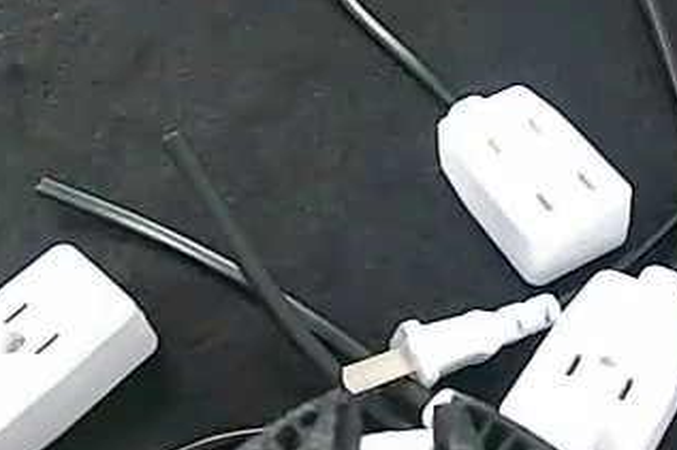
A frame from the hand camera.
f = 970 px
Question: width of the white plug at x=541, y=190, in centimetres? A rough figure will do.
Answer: About 3 centimetres, judging by the image.

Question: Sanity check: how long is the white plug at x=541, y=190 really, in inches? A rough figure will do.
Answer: About 2 inches.

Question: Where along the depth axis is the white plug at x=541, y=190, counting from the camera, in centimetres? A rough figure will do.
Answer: It's roughly 23 centimetres from the lens.

